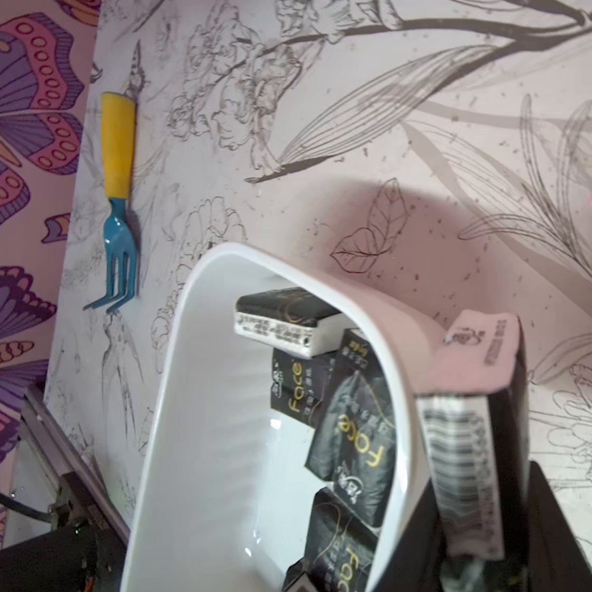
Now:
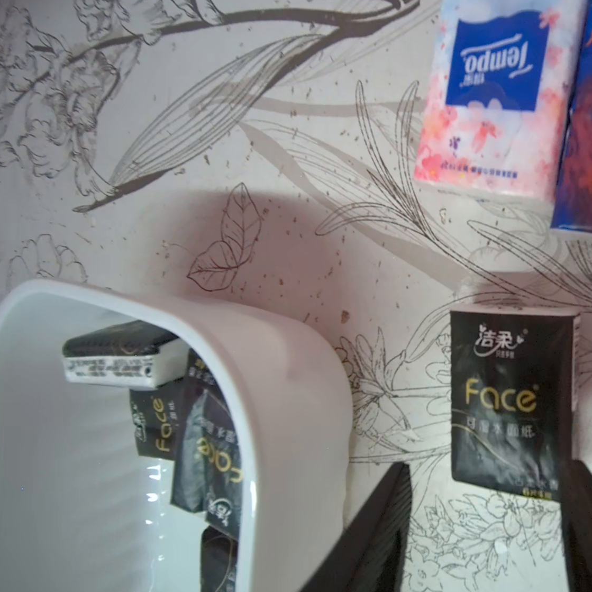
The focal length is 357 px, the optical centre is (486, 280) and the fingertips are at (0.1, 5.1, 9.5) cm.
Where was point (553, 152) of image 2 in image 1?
out of view
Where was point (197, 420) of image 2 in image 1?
[343, 397]
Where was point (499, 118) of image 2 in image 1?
out of view
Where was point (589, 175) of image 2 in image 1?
out of view
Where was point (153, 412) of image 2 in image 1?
[291, 373]
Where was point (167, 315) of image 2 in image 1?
[342, 297]
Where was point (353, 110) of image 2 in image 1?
[517, 122]
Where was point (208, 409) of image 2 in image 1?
[355, 390]
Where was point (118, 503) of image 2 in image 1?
[244, 444]
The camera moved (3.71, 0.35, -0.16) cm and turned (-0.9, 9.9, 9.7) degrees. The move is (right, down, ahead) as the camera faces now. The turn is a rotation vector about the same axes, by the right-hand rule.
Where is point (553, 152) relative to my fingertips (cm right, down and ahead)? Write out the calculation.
Match in image 1: out of view, so can't triangulate
Depth ≈ 11.8 cm
Right of the camera ≈ 2.2 cm
Down from the camera ≈ -3.9 cm
Offset = (right, down, depth) − fingertips = (2.2, -3.9, 11.8) − (0.1, 5.1, 9.5) = (2.1, -9.0, 2.3) cm
Would closing now pinch that exact spot? no
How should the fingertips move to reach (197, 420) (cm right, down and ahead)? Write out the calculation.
Match in image 1: (343, 397)
Lens distortion: small
With the camera's turn undone = (343, 397) rotated by (0.9, -9.9, -9.7) degrees = (291, 430)
Disparity in x = 291 − 197 = 94 px
Pixels from centre = 291 − 486 = -195 px
Depth = (focal length × move right − pixels from centre × move ahead) ÷ disparity = (357 × 3.71 − (-195) × (-0.16)) ÷ 94 = (1324.47 − 31.2) ÷ 94 = 1293.27 ÷ 94 = 13.8 cm
Right of the camera ≈ -11.2 cm
Down from the camera ≈ 5.0 cm
Offset = (right, down, depth) − fingertips = (-11.2, 5.0, 13.8) − (0.1, 5.1, 9.5) = (-11.3, -0.1, 4.3) cm
Would closing now pinch that exact spot? no
